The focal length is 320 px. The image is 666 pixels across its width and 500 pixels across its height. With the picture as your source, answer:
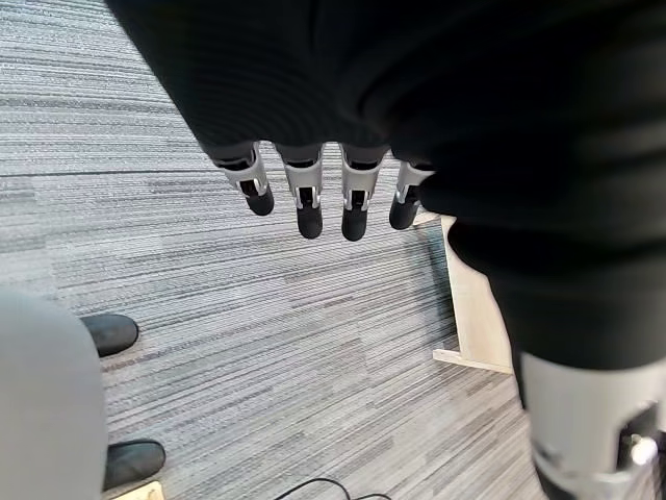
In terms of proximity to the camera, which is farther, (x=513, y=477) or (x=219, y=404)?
(x=513, y=477)

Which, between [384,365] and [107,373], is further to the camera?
[384,365]

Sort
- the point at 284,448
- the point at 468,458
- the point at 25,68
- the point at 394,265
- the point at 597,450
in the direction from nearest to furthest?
the point at 597,450 < the point at 25,68 < the point at 284,448 < the point at 394,265 < the point at 468,458

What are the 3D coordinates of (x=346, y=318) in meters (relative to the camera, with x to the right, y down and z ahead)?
(0.012, 0.111, 0.730)

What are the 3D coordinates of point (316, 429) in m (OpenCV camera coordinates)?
(-0.051, 0.338, 0.685)

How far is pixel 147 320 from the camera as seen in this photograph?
508mm

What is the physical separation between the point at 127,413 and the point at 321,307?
0.369 m

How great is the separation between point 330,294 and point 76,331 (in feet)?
1.892

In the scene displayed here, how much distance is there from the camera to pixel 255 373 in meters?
0.606

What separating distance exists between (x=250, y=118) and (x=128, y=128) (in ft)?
1.836

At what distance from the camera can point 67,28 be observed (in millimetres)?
470

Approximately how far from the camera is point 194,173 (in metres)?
0.553

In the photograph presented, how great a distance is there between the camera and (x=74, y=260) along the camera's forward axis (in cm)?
46.3

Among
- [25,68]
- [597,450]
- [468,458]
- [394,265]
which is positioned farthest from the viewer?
[468,458]

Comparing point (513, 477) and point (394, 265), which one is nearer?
point (394, 265)

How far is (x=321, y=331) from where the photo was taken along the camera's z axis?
0.690m

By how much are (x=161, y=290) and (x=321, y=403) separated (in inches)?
15.37

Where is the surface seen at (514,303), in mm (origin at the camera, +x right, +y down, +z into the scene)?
(34, 7, 64)

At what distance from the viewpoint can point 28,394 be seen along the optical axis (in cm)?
11.3

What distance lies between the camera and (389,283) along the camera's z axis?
0.814 metres

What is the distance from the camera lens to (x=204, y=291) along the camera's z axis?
557 millimetres

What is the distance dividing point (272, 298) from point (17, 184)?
0.398 metres

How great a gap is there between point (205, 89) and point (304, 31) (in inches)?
1.10
